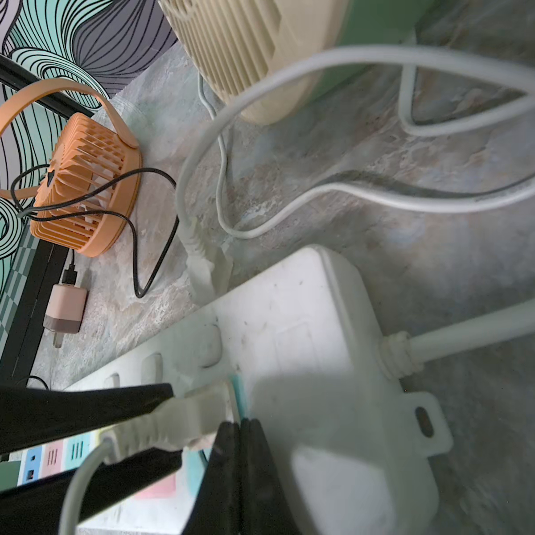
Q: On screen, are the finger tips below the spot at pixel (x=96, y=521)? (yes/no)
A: No.
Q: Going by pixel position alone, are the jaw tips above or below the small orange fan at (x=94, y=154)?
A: Below.
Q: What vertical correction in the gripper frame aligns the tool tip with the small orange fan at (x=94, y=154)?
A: Up by 0.047 m.
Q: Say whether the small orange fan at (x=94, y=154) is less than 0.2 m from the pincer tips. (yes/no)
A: No.
